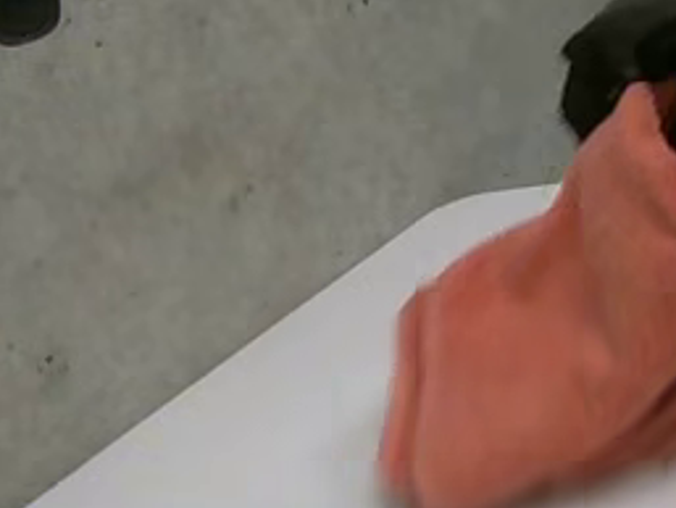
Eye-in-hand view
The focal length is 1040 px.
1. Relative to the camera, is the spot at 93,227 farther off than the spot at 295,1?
no
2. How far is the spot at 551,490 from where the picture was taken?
465 millimetres
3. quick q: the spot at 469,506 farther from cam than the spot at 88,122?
no
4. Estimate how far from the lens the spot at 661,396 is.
459 millimetres
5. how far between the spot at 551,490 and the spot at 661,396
66 millimetres
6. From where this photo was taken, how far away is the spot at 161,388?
801 millimetres
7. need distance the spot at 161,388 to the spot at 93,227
133 millimetres
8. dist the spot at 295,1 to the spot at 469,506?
570 millimetres
